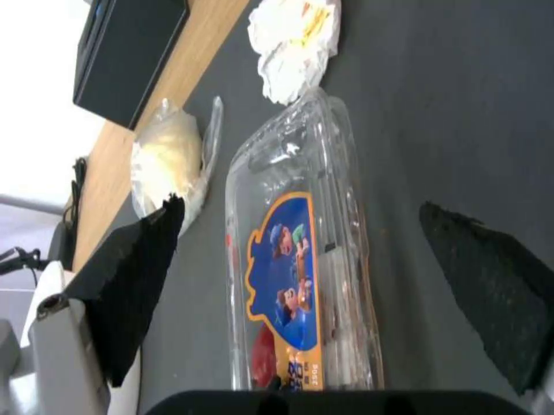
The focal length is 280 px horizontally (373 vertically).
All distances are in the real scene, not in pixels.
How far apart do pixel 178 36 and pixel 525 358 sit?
1.577 feet

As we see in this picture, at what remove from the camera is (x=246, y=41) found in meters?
0.29

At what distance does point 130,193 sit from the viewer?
18.37 inches

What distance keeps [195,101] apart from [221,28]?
7.4 cm

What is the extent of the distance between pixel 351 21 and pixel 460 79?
0.09m

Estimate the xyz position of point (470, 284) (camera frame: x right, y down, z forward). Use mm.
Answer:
(61, 18, 88)

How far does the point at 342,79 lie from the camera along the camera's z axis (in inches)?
7.97

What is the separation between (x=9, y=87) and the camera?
1.911 feet

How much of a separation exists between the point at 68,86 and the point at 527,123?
30.51 inches

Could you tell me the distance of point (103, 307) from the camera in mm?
70

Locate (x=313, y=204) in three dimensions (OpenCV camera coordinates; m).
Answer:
(0.020, -0.001, 0.161)

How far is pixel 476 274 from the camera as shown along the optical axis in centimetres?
8.6

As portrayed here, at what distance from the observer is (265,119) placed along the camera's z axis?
0.25 metres

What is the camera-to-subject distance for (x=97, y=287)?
0.07m

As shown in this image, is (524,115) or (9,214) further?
(9,214)

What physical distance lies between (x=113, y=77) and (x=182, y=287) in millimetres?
310

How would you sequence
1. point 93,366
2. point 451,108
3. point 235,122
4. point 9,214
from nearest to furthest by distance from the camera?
point 93,366 → point 451,108 → point 235,122 → point 9,214

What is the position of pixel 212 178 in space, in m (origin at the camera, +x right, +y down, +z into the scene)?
(-0.068, -0.022, 0.290)

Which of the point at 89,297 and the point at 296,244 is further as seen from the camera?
the point at 296,244

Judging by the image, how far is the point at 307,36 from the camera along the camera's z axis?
205 mm

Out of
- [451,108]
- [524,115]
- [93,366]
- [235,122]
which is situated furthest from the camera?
[235,122]

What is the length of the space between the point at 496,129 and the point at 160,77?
46.4cm

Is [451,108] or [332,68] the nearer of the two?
[451,108]
